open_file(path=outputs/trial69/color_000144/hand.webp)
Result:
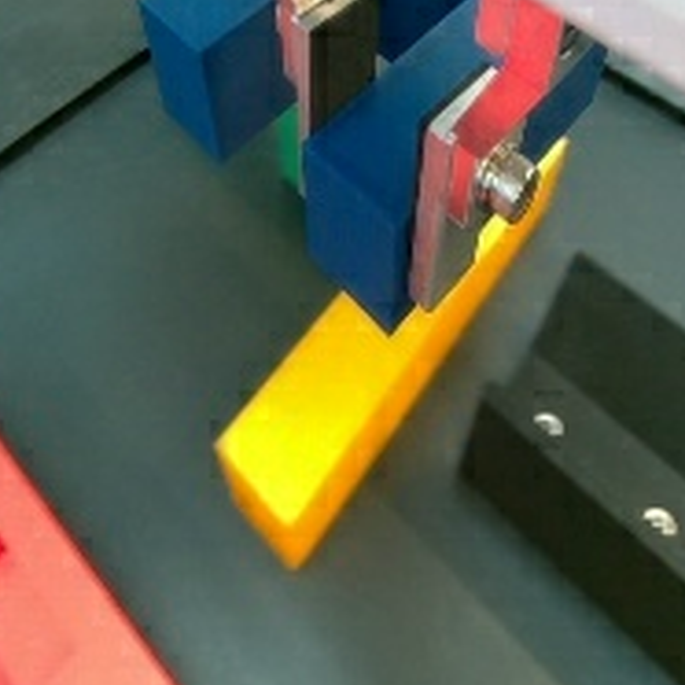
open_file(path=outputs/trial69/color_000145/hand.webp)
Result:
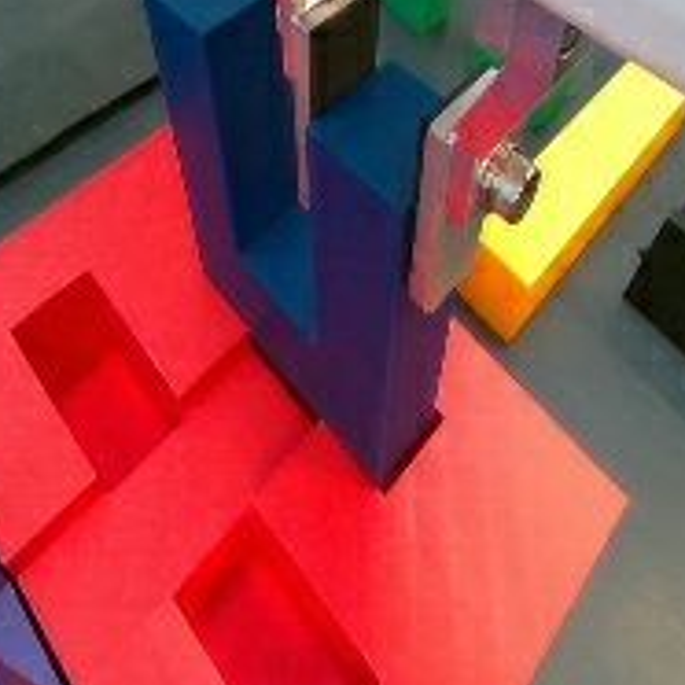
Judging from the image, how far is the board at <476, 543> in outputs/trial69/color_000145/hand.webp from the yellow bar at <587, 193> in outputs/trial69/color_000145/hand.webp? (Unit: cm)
Straight line: 16.9 cm.
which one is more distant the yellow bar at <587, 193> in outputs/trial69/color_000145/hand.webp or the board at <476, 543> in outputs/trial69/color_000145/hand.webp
It would be the yellow bar.
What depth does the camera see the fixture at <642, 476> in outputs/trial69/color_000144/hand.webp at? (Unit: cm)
24.0 cm from the camera.
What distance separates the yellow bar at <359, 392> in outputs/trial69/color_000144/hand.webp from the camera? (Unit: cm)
Depth: 22.0 cm.
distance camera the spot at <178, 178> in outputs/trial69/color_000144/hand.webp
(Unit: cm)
Somewhere near 32.2 cm.
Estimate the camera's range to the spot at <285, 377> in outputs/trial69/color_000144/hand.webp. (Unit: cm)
It's about 22.2 cm away.
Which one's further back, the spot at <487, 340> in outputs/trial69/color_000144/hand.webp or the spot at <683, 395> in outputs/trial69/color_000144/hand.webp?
Looks like the spot at <487, 340> in outputs/trial69/color_000144/hand.webp.
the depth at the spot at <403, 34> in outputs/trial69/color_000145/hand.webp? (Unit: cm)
About 40.7 cm from the camera.
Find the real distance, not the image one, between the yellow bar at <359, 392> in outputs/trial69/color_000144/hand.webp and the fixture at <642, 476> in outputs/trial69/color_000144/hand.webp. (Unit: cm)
About 12.4 cm apart.
